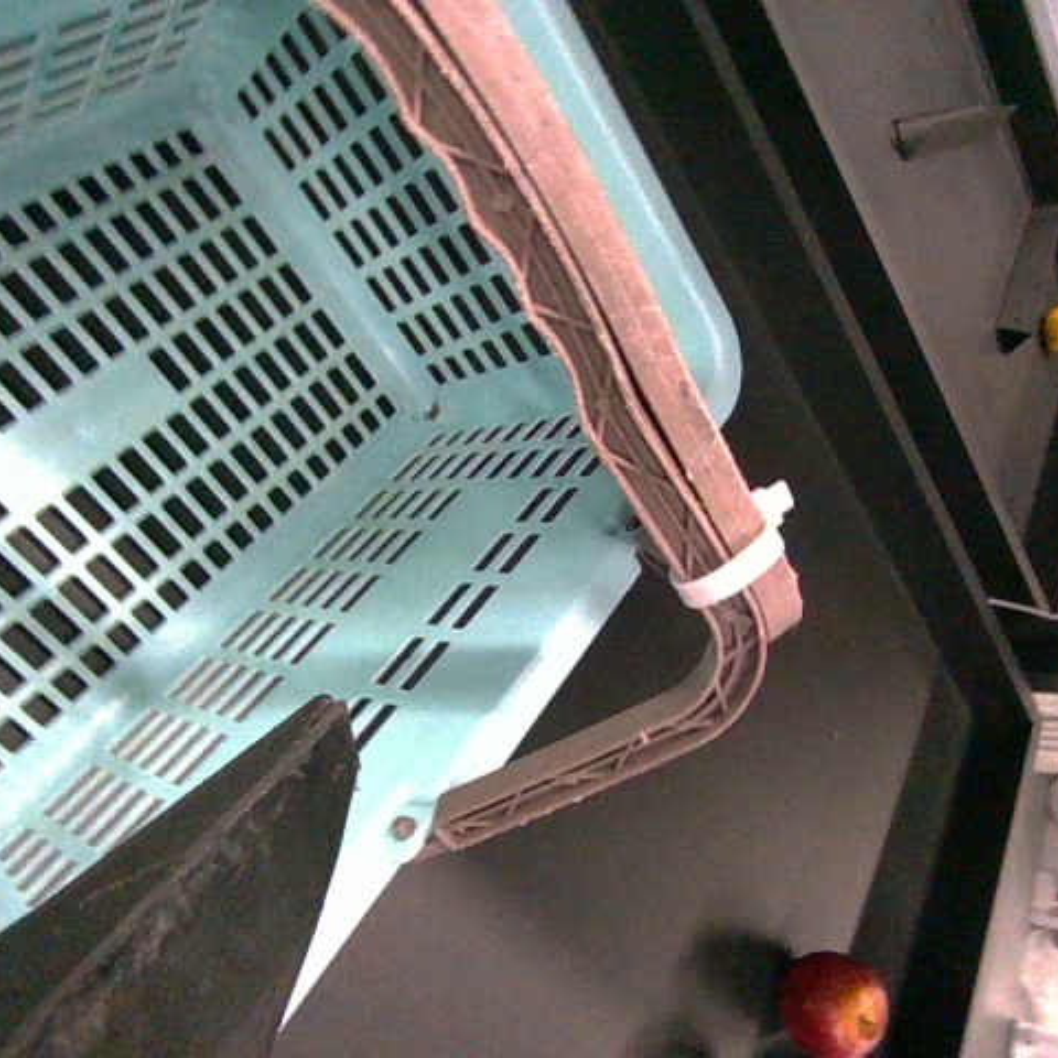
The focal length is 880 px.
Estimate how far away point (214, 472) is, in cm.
41.6
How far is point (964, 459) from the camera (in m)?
0.903
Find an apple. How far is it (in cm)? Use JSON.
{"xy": [834, 1001], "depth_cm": 67.1}
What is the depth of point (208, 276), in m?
0.417
